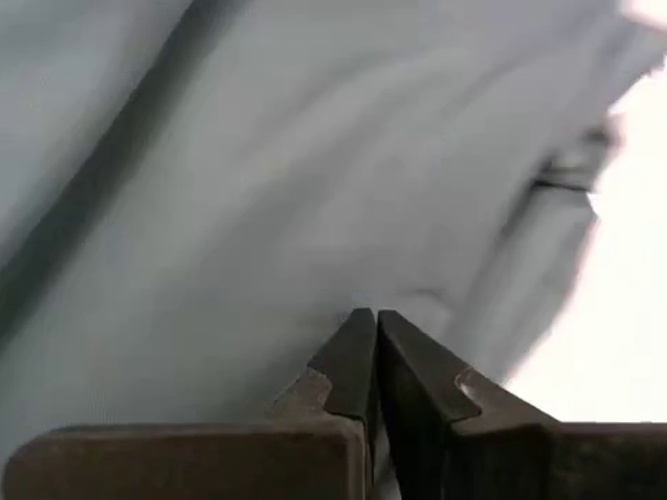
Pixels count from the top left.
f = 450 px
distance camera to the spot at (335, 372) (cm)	7.2
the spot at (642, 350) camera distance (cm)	16.5
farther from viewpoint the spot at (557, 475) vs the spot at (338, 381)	spot at (338, 381)
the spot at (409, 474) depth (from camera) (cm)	7.7
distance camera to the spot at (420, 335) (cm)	8.9
